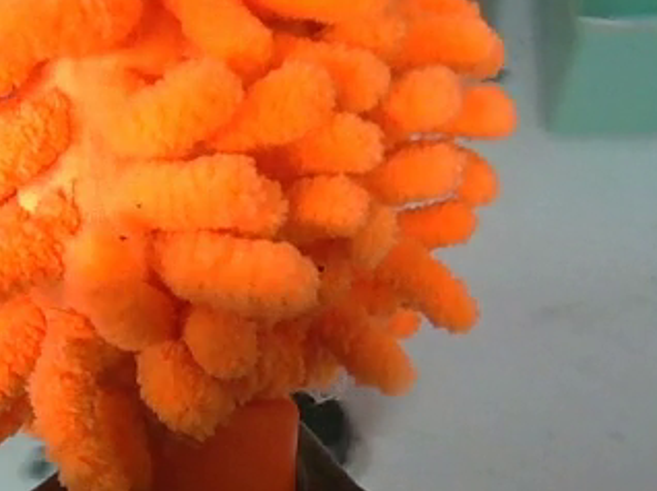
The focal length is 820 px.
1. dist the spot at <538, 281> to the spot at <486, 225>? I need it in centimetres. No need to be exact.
Around 5 cm
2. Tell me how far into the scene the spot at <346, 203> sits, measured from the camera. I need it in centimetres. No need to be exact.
Around 10 cm
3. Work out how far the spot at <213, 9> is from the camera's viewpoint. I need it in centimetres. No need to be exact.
Around 9 cm
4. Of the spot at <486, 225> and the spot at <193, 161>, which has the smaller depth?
The spot at <193, 161>
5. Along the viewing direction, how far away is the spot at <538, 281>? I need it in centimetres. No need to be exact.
Around 50 cm
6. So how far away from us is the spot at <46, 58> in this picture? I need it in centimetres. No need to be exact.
Around 9 cm
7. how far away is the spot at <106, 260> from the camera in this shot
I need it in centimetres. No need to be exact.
Around 9 cm
